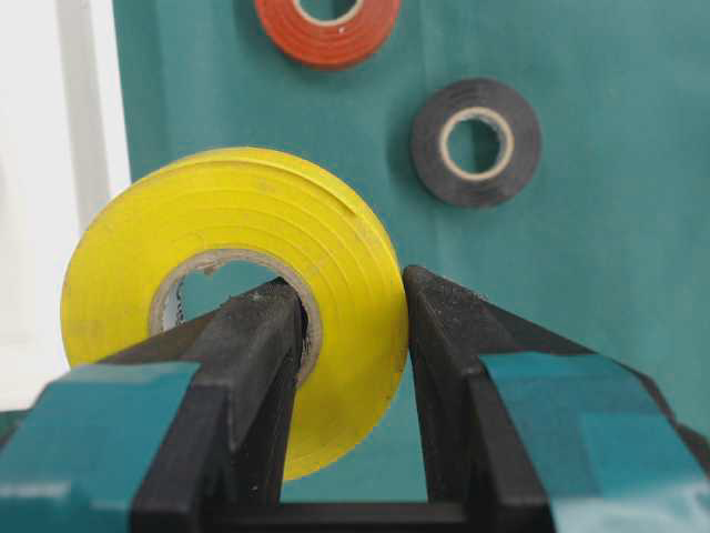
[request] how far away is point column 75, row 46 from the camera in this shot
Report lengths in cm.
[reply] Its depth is about 37.8 cm.
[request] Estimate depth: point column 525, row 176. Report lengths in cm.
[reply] About 36.7 cm from the camera.
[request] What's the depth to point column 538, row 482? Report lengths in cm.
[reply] Depth: 7.0 cm.
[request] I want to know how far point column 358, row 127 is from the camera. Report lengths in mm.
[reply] Point column 358, row 127 sits about 383 mm away.
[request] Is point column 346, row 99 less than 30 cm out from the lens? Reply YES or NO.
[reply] NO
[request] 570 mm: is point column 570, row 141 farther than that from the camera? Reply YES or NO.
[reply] NO
